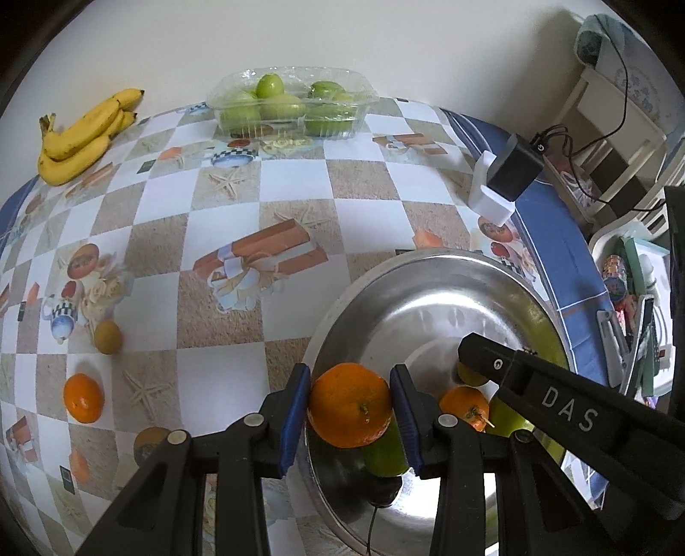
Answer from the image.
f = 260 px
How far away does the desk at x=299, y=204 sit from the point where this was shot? roughly 21.8 cm
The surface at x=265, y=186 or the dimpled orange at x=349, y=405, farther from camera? the surface at x=265, y=186
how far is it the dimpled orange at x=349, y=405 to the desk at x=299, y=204 roughly 17.8 cm
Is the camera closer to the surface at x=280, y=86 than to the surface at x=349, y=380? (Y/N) N
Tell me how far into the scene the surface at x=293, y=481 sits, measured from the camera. roughly 13.8 cm
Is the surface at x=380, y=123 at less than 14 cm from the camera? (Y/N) N
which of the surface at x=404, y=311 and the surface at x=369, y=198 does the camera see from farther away the surface at x=369, y=198
